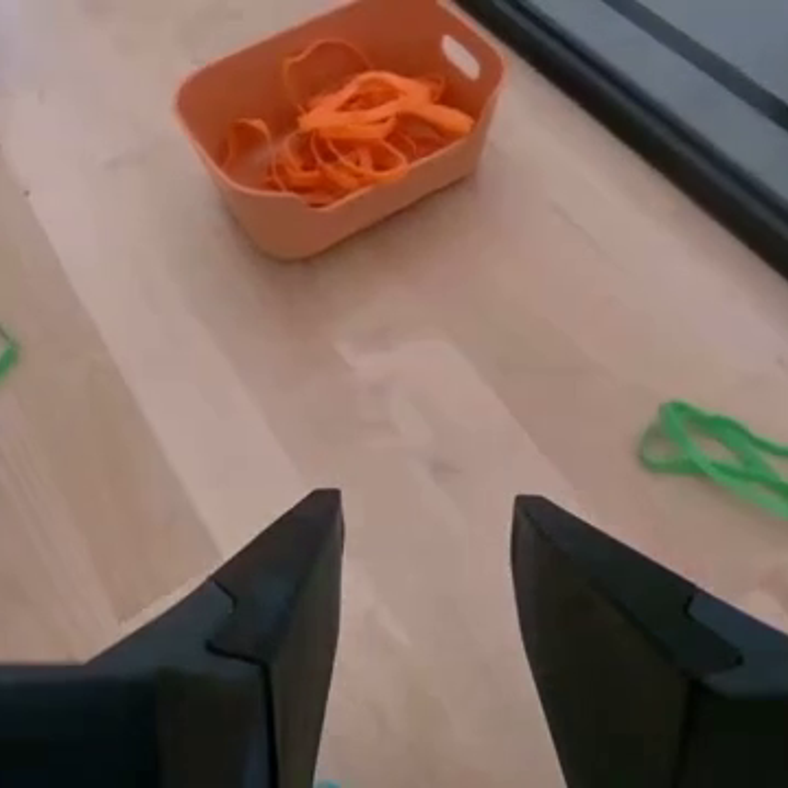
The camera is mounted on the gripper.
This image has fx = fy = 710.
distance from fingertips to the orange basket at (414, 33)? Tell me briefly.
Answer:
352 millimetres in a straight line.
